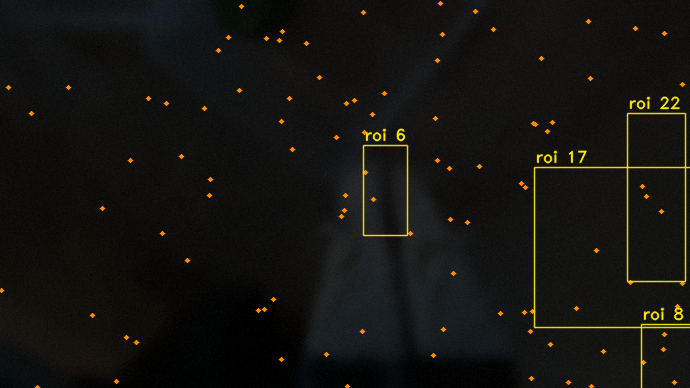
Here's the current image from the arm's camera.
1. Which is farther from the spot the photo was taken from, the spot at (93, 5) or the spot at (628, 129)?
Looks like the spot at (93, 5).
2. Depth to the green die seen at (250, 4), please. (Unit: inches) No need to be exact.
Depth: 11 in.
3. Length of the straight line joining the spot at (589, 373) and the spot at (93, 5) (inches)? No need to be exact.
26 in or so.
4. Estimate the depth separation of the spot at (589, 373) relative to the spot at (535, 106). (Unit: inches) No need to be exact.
I'd say 5 in.
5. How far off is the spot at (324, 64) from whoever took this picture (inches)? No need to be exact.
About 14 in from the camera.
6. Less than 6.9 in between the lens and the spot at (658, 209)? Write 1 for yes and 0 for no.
0
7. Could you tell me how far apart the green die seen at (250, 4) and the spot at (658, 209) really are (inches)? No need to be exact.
I get 15 in.
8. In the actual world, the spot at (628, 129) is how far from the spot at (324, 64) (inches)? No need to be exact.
It's about 10 in.
